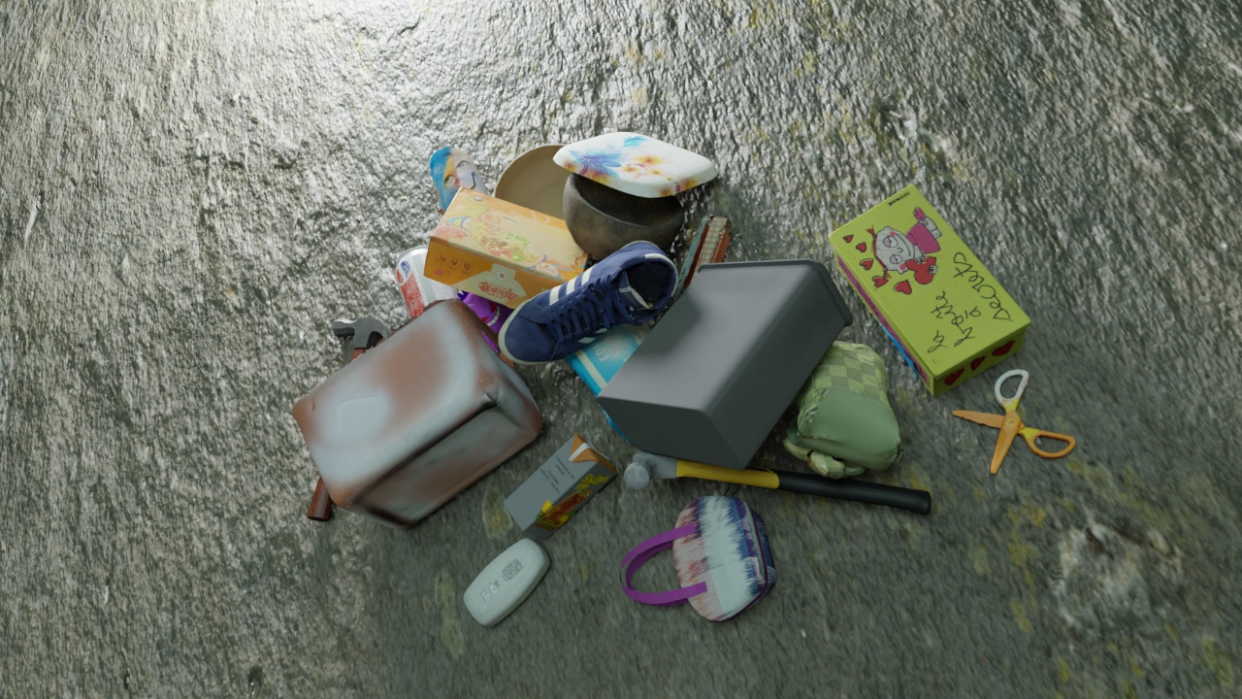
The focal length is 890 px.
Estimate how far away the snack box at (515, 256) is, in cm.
116.9
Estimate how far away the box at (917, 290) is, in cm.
102.4
